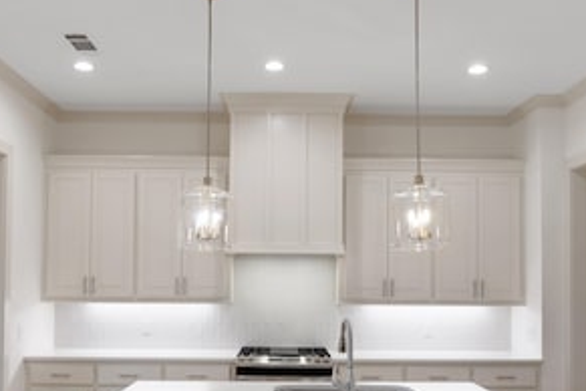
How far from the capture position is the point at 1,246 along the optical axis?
4.43m

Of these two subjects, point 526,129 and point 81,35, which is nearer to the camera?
point 81,35

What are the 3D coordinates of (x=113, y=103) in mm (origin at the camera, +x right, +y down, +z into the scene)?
(-1476, -735, 5417)

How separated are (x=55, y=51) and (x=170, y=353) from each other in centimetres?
241

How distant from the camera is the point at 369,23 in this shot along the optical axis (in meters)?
3.79

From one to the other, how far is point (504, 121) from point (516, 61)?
136 centimetres

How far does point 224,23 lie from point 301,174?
1615 mm

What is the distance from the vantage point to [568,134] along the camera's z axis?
5.08 meters

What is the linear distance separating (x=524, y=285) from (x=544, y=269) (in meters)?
0.30

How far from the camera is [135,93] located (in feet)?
16.8

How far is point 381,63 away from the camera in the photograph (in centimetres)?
444

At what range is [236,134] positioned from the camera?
16.9ft

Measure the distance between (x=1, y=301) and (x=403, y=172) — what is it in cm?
321

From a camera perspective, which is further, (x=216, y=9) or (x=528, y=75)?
(x=528, y=75)

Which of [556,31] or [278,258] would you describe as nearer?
[556,31]

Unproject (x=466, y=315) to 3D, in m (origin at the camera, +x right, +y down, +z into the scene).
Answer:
(1.48, 1.04, 5.48)

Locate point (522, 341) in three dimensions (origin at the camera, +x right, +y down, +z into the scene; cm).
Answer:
(187, 120, 521)

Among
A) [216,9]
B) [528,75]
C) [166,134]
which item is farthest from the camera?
[166,134]

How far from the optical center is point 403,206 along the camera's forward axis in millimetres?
3088

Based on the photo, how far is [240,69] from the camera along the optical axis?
15.0 ft

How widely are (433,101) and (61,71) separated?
2.83m

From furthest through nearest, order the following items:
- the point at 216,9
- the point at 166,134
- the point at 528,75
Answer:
the point at 166,134, the point at 528,75, the point at 216,9

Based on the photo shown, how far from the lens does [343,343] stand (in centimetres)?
310
